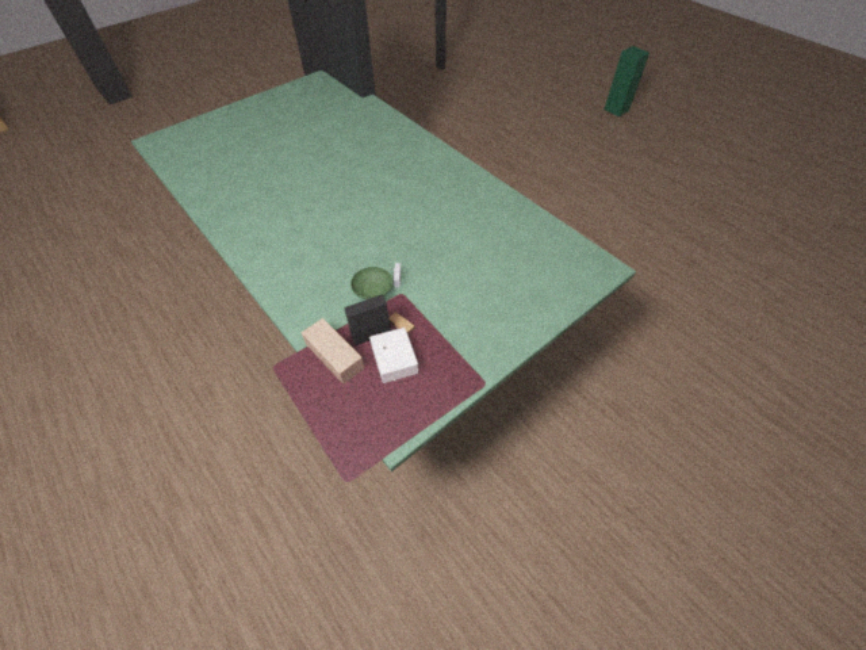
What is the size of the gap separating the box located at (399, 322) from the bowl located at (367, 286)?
5.9 cm

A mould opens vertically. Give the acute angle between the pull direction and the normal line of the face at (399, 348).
0 deg

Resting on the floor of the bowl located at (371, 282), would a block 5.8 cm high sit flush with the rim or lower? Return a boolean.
false

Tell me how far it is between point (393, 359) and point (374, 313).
12.2 cm

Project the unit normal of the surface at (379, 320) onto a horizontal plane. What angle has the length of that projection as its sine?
90 deg

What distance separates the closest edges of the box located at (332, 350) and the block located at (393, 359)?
3.4 cm

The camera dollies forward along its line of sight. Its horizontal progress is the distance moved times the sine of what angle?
36 deg

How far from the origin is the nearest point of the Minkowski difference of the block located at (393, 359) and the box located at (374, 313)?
1.9 cm

